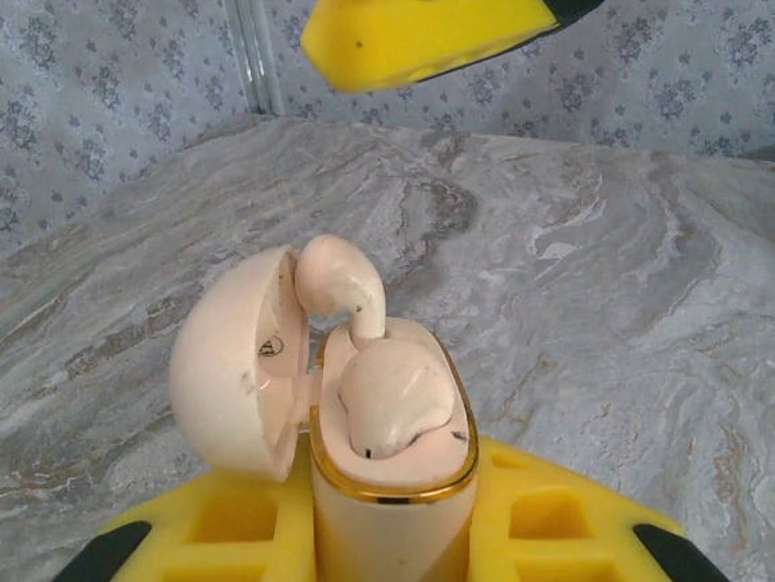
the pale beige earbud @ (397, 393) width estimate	15 mm
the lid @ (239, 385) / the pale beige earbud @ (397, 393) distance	20 mm
